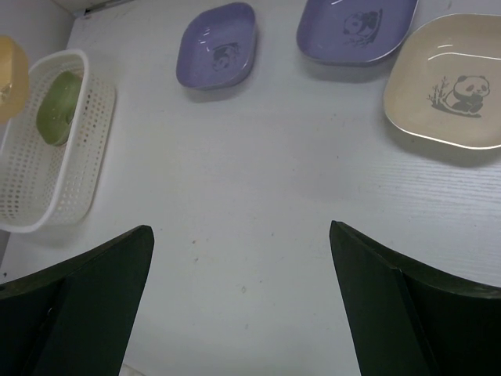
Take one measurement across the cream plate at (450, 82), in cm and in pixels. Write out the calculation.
Real size ≈ 13.7 cm
Opposite edges: (441, 17), (441, 142)
Size in pixels = 142 - 17 = 125 px
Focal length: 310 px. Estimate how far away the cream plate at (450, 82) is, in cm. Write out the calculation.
Depth = focal length · real size / size in pixels = 310 · 13.7 / 125 = 34.0 cm
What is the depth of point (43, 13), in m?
0.778
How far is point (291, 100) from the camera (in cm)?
43.9
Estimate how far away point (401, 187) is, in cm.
34.9
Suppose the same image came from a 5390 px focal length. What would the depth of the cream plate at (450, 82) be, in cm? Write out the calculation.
Depth = focal length · real size / size in pixels = 5390 · 13.7 / 125 = 590.7 cm
